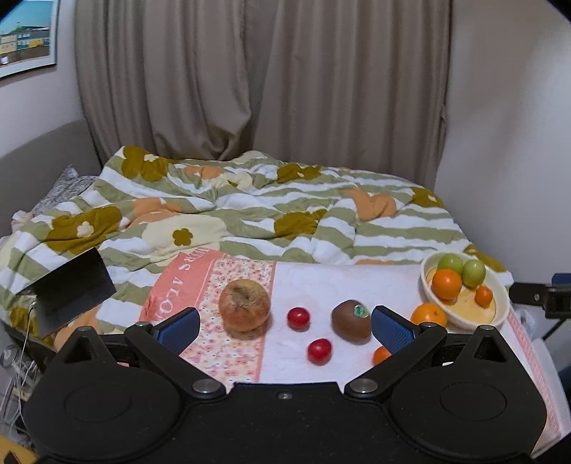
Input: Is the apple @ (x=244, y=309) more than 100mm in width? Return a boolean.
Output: false
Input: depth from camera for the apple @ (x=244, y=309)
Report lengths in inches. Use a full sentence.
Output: In this image, the depth of the apple @ (x=244, y=309) is roughly 13in.
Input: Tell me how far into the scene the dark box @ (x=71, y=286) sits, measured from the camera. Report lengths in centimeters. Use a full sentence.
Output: The camera is separated from the dark box @ (x=71, y=286) by 64cm.
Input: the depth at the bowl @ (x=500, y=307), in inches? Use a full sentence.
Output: The bowl @ (x=500, y=307) has a depth from the camera of 15in.
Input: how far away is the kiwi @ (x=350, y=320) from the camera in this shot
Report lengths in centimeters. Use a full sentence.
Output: The distance between the lens and the kiwi @ (x=350, y=320) is 35cm.
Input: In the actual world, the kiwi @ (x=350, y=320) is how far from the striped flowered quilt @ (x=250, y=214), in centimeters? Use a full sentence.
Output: The segment joining the kiwi @ (x=350, y=320) and the striped flowered quilt @ (x=250, y=214) has a length of 68cm.
